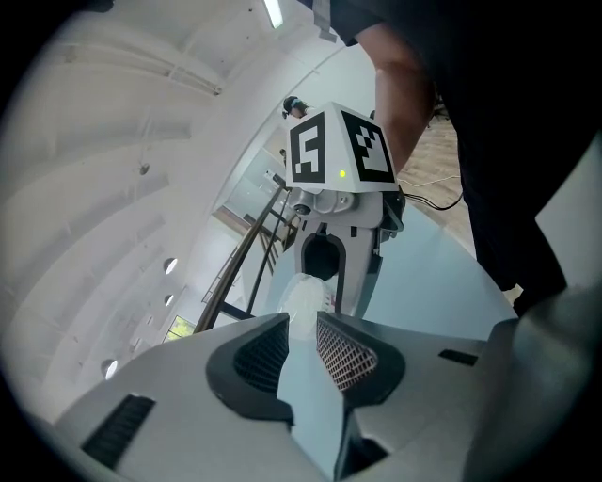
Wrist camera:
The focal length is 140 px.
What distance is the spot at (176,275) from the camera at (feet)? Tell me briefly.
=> 15.4 feet from the camera.
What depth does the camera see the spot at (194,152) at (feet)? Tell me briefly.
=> Around 8.9 feet.
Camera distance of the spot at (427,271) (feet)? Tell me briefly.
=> 0.8 feet from the camera.
